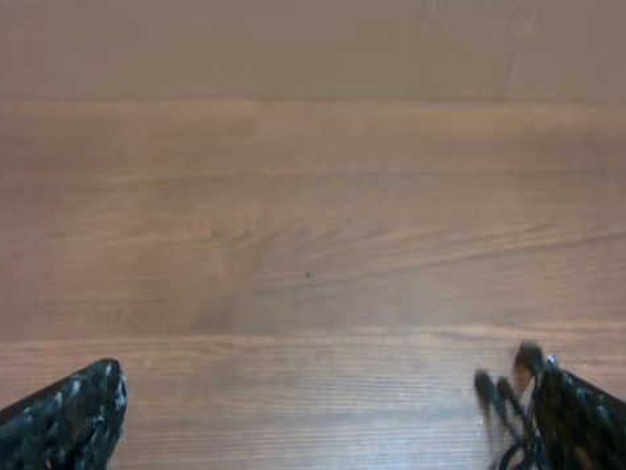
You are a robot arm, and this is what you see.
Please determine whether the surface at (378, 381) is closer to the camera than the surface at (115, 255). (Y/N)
Y.
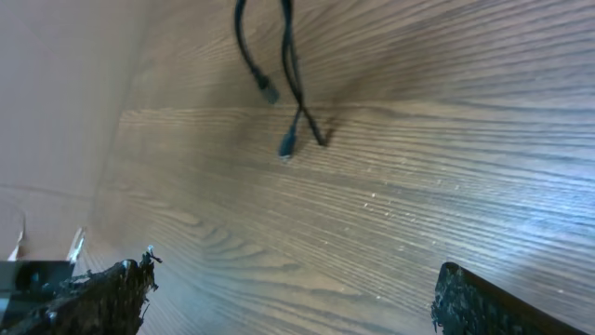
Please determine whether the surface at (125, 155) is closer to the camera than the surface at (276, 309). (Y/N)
N.
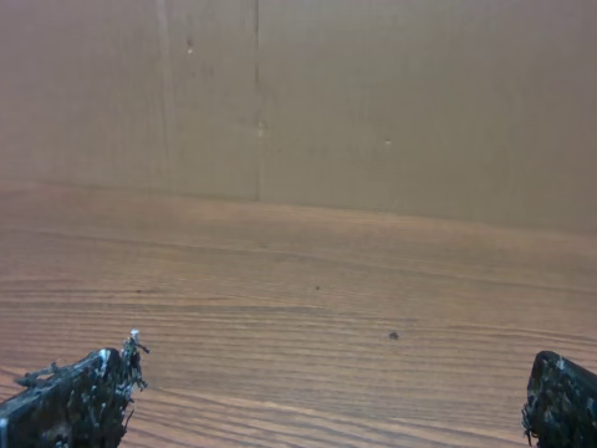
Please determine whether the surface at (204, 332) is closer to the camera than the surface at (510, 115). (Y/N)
Y.
